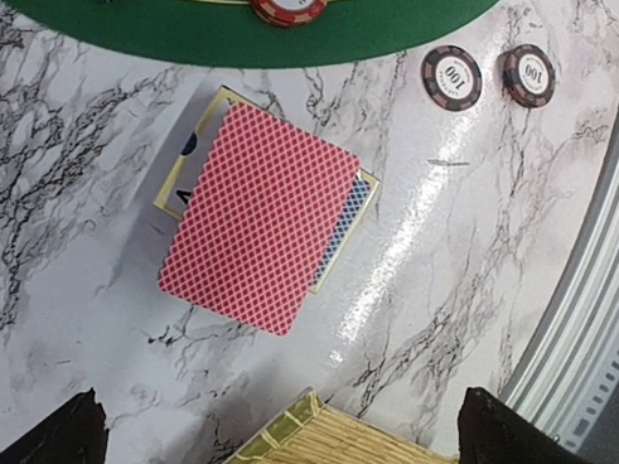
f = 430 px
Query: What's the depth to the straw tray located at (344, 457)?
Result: Roughly 20.8cm
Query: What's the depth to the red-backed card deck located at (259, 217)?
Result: Roughly 18.2cm
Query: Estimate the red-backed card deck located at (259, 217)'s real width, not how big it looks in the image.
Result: Roughly 6.3cm
